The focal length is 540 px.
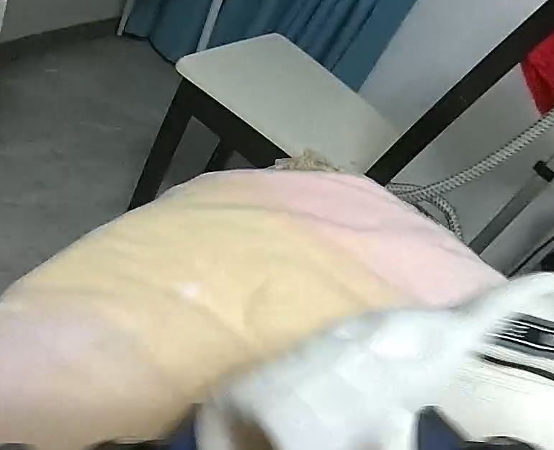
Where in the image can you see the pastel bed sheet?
[181, 305]

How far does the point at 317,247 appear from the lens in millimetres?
337

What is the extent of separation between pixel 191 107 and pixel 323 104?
0.278 m

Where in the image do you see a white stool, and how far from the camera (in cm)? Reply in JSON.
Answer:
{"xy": [275, 95], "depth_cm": 103.6}

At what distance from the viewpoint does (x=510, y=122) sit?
4.471 ft

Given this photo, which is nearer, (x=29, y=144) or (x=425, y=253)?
(x=425, y=253)

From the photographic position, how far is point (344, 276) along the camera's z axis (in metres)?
0.325

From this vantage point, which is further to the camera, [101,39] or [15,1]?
[101,39]

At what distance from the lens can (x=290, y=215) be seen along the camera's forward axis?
35.4 cm

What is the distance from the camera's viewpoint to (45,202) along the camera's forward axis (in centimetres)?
118.6

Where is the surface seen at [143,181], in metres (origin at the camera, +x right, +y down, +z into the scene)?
(-0.287, -0.097, 1.134)

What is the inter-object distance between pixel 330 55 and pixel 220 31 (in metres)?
0.375

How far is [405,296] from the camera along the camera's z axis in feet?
1.087

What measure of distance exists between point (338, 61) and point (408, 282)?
1368mm

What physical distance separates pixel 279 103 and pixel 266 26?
733 mm

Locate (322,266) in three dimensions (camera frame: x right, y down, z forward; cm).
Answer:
(2.7, 2.5, 32.7)

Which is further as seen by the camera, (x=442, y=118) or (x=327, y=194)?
(x=442, y=118)

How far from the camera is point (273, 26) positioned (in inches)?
64.77

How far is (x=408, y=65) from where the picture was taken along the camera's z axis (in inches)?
62.24
